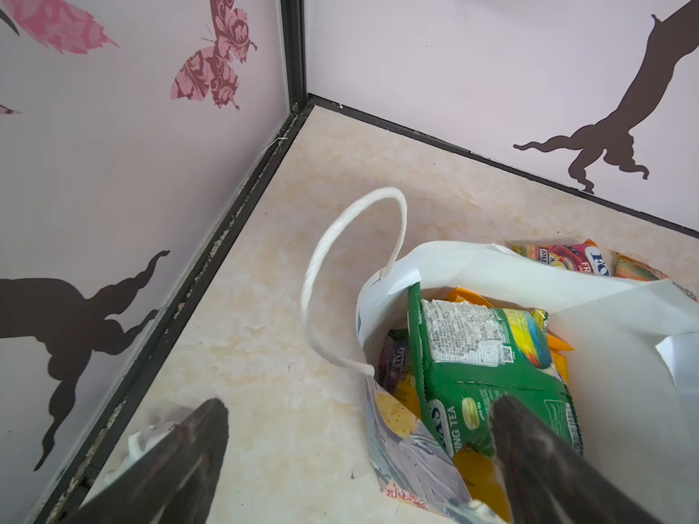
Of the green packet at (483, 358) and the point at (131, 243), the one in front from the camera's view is the green packet at (483, 358).
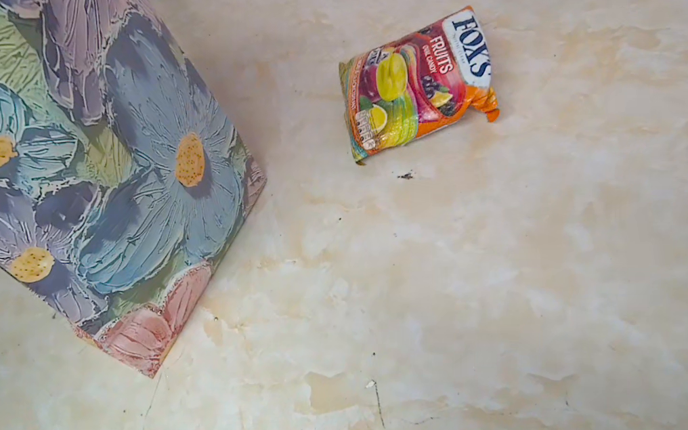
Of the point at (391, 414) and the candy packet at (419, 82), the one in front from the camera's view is the point at (391, 414).
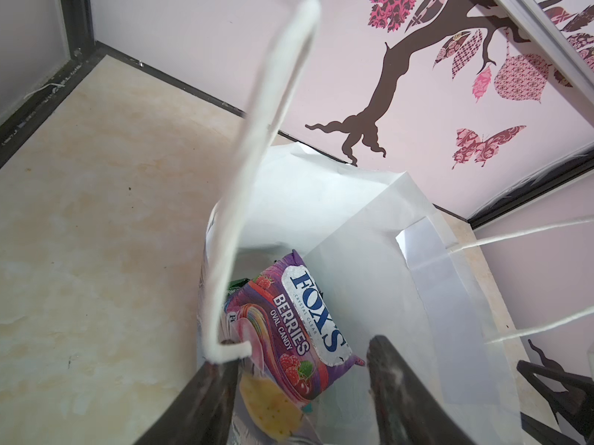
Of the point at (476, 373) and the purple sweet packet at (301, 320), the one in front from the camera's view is the point at (476, 373).
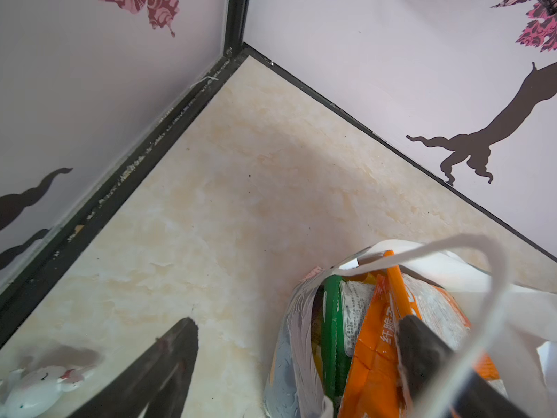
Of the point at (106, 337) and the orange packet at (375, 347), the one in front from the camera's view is the orange packet at (375, 347).
